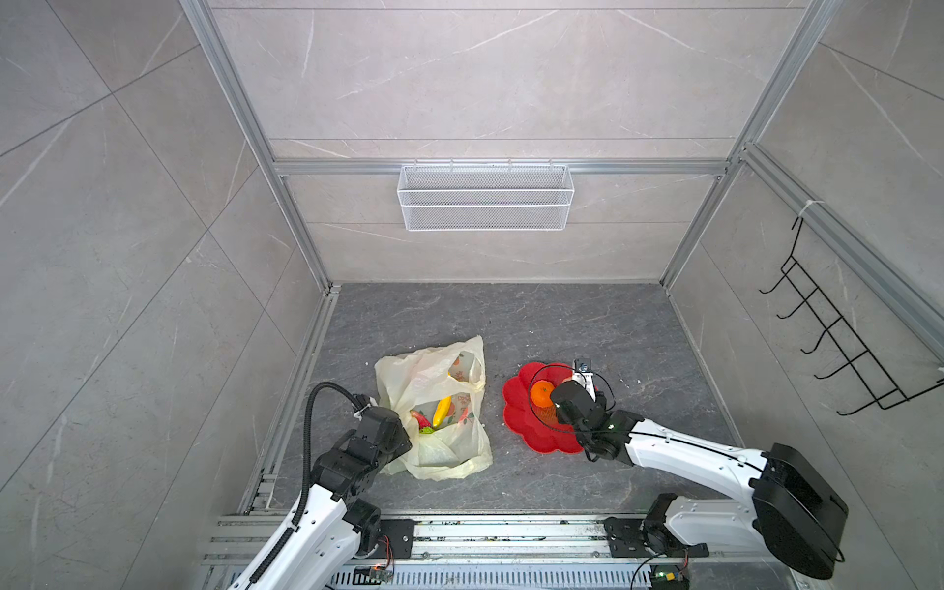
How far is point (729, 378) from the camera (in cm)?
99.5
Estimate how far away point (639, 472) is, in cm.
84.4
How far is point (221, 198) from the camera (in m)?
0.785
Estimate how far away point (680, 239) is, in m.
1.131
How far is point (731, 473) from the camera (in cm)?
46.3
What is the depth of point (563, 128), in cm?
87.0
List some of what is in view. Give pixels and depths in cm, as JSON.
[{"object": "red fake fruit", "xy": [423, 422], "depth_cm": 89.2}, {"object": "white wire mesh basket", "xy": [428, 202], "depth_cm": 95.2}, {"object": "black wire hook rack", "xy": [888, 395], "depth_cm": 58.9}]
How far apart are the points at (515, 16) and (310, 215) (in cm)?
73.8
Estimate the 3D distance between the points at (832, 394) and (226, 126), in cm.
138.4
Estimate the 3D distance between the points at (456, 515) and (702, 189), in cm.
106.3
